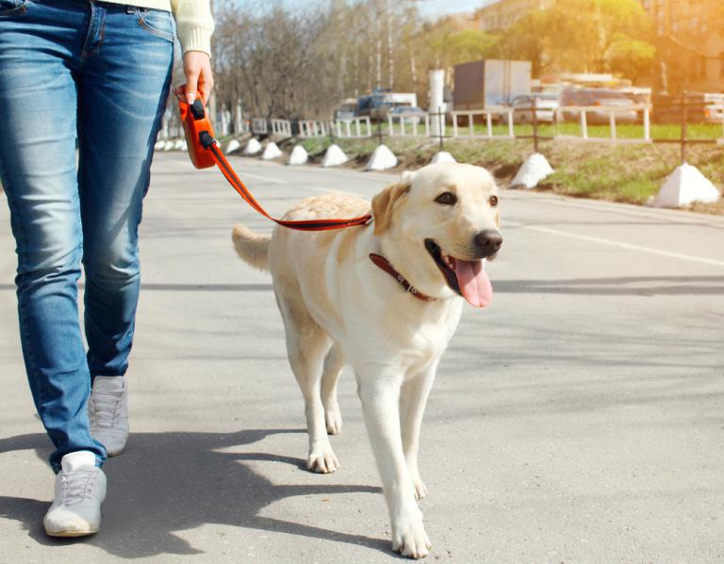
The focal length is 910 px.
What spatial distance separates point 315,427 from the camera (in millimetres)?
3434

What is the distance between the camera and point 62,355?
2932 millimetres

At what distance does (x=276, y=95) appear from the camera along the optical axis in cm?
5288

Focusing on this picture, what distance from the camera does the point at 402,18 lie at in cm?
7012

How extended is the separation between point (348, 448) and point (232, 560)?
3.39ft

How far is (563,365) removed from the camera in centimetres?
479

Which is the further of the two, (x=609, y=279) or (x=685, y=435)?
(x=609, y=279)

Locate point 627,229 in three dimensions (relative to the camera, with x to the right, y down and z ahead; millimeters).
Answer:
(2978, -592, 10156)

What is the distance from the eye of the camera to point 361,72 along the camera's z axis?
233ft

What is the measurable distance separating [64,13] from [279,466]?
70.3 inches

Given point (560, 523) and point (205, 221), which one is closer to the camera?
point (560, 523)

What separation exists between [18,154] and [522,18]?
8113cm

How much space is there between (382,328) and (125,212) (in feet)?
3.54

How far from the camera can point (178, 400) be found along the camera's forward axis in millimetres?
4289

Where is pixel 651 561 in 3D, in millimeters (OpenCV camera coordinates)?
(832, 804, 2598)

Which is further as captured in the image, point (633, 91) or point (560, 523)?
point (633, 91)

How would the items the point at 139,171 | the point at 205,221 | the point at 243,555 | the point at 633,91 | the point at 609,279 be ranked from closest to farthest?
1. the point at 243,555
2. the point at 139,171
3. the point at 609,279
4. the point at 205,221
5. the point at 633,91

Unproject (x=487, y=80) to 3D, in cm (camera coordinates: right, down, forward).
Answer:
(538, -862, 3869)

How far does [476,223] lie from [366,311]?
1.45ft

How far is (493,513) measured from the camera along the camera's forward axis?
2.96 metres

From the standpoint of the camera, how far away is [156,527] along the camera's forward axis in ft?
9.45

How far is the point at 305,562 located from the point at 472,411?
5.19 ft

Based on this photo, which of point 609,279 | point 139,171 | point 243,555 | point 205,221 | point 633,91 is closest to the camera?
point 243,555
